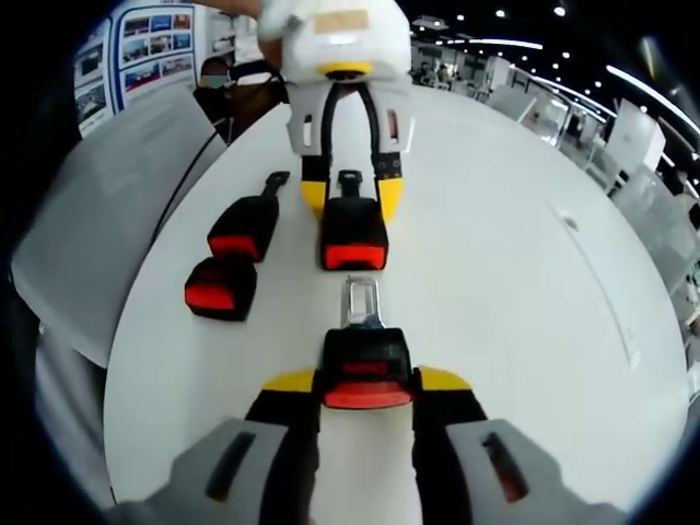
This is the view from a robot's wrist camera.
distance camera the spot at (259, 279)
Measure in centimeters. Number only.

17.5

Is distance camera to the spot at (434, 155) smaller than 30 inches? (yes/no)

Yes.

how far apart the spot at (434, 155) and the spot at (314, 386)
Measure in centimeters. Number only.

37.5

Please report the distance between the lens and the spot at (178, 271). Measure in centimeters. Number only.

17.6

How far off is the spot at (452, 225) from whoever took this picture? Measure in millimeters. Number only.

224

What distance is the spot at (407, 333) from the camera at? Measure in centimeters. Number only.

15.2

